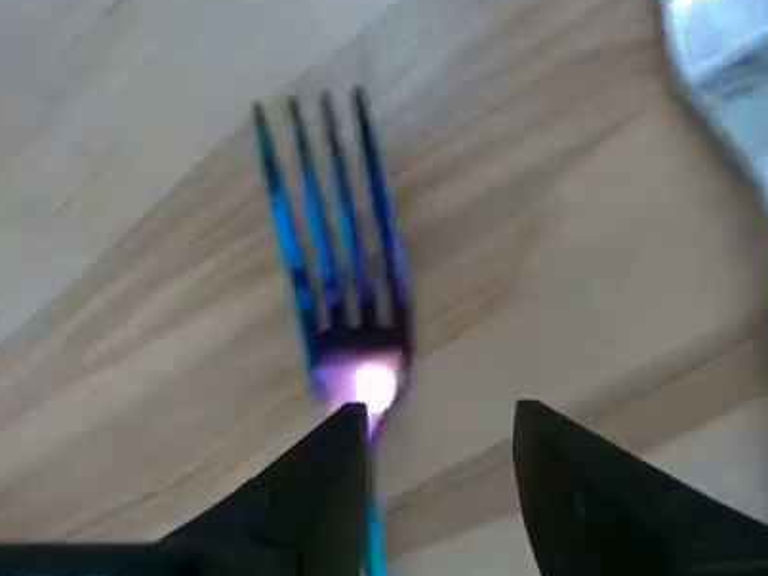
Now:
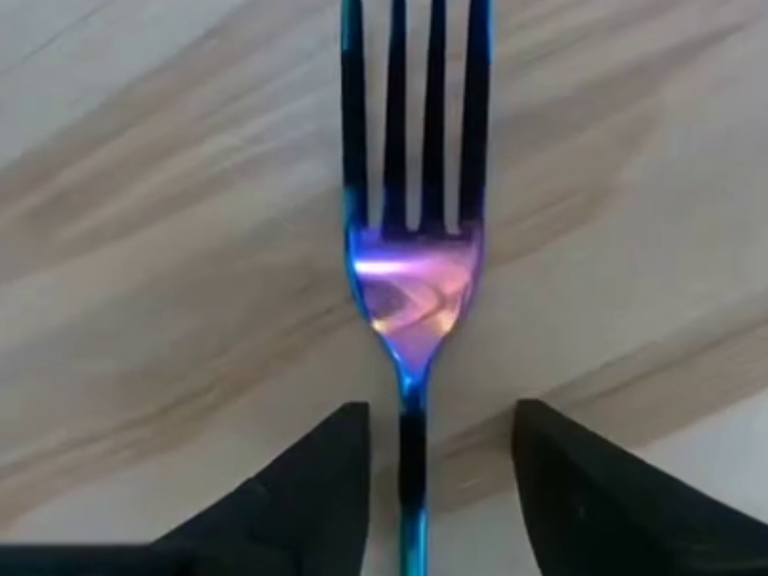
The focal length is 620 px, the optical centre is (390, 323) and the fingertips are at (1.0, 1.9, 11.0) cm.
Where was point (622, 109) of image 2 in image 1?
[519, 211]
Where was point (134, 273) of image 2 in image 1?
[148, 377]
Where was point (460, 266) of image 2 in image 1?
[396, 350]
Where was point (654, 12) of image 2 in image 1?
[537, 127]
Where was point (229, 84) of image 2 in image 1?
[199, 225]
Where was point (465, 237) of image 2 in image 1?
[399, 328]
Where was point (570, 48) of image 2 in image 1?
[467, 166]
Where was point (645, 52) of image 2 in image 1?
[532, 161]
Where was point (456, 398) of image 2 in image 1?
[408, 460]
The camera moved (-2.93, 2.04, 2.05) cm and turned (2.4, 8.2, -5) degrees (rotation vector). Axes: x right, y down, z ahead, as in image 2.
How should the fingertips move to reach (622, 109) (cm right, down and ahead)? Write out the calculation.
Match in image 1: (519, 211)
Lens distortion: small
Corrected for the turn = (519, 211) rotated by (-2.4, -8.2, 5) degrees = (436, 247)
Shift in x = 436 - 622 = -186 px
Pixels from centre = 436 - 390 = 46 px
Depth = (focal length * move right - pixels from centre * move ahead) / shift = (620 * (-2.93) - 46 * 2.05) / (-186) = (-1816.6 - 94.3) / (-186) = -1910.9 / (-186) = 10.3 cm
Right of the camera = (x - centre x) * depth / focal length = (622 - 390) * 10.3 / 620 = 3.9 cm
Down from the camera = (y - centre y) * depth / focal length = (109 - 323) * 10.3 / 620 = -3.6 cm
Offset = (right, down, depth) - fingertips = (3.9, -3.6, 10.3) - (1.0, 1.9, 11.0) = (2.9, -5.5, -0.7) cm
If I closed now, would that point be between the fingertips? no
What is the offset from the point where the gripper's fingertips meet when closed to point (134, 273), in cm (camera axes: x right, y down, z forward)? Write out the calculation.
Match in image 1: (148, 377)
Lens distortion: small
Corrected for the turn = (148, 377) rotated by (-2.4, -8.2, 5) degrees = (32, 381)
Shift in y = 381 - 273 = 108 px
Pixels from centre = 381 - 323 = 58 px
Depth = (focal length * move down - pixels from centre * move ahead) / shift = (620 * 2.04 - 58 * 2.05) / 108 = (1264.8 - 118.9) / 108 = 1145.9 / 108 = 10.6 cm
Right of the camera = (x - centre x) * depth / focal length = (134 - 390) * 10.6 / 620 = -4.4 cm
Down from the camera = (y - centre y) * depth / focal length = (273 - 323) * 10.6 / 620 = -0.9 cm
Offset = (right, down, depth) - fingertips = (-4.4, -0.9, 10.6) - (1.0, 1.9, 11.0) = (-5.4, -2.8, -0.4) cm
If I closed now, would that point be between the fingertips? no
